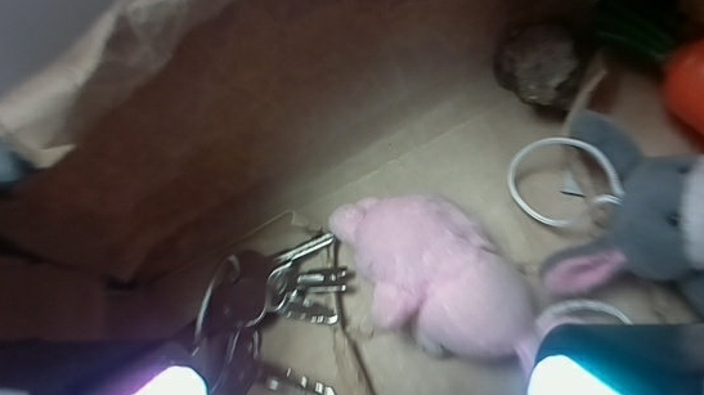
How wide does the pink plush toy measure in mm? A rough figure will do. Number only.
45
Can you see whether the silver keys or the pink plush toy is farther from the camera?
silver keys
Let me know the depth of the grey plush animal. Give it in mm. A rough figure will do. Number only.
104
